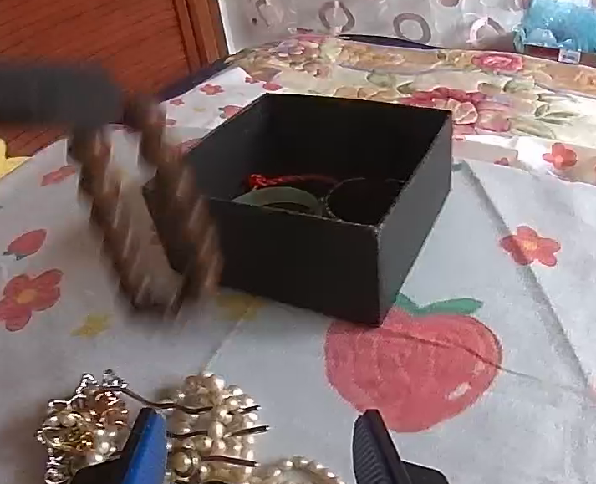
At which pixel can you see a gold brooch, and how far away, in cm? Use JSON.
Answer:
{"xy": [84, 428], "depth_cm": 18.2}

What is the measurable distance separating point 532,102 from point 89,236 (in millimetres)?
1055

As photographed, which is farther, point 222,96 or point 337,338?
point 222,96

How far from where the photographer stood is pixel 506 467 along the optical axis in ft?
0.547

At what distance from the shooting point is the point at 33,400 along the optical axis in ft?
0.715

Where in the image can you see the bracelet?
(146, 219)

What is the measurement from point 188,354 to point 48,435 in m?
0.077

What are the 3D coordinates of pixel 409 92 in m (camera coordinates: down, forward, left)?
(-0.359, 1.176, -0.266)

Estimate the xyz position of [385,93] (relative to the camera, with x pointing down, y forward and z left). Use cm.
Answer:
(-35.5, 117.9, -21.0)

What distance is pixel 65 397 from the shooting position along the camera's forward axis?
0.717 feet

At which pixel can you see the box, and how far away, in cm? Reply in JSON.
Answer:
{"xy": [330, 261], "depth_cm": 21.9}

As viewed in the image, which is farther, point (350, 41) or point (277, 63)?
point (350, 41)

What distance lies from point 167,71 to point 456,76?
74.7cm

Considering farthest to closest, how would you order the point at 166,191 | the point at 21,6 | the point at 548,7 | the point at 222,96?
1. the point at 548,7
2. the point at 222,96
3. the point at 21,6
4. the point at 166,191

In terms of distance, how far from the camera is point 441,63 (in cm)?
128.1

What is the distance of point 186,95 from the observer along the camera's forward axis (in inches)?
43.65

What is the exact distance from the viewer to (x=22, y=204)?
0.389 meters

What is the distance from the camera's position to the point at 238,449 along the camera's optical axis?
0.183 m

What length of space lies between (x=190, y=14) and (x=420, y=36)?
3.467 feet

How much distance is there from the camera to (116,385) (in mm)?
209
